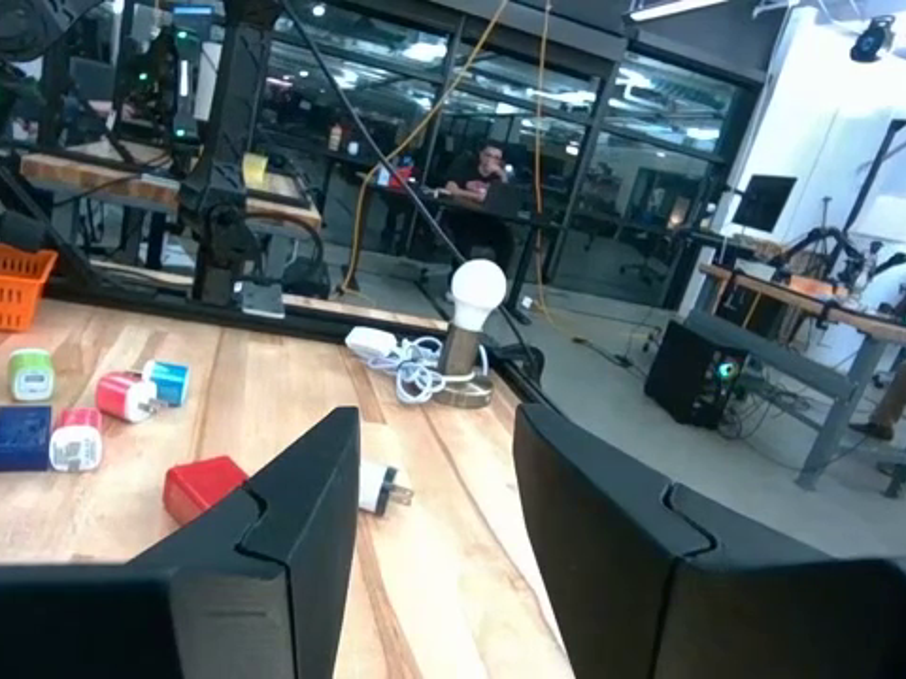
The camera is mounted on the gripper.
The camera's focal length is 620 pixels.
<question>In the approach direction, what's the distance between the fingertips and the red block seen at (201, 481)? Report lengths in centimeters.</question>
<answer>about 23.2 cm</answer>
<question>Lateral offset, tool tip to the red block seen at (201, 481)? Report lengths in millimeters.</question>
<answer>left by 132 mm</answer>
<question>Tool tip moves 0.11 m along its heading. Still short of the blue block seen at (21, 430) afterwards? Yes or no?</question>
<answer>yes</answer>
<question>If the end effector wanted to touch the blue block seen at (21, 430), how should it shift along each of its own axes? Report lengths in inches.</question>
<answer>left by 10.2 in, down by 5.6 in, forward by 10.3 in</answer>
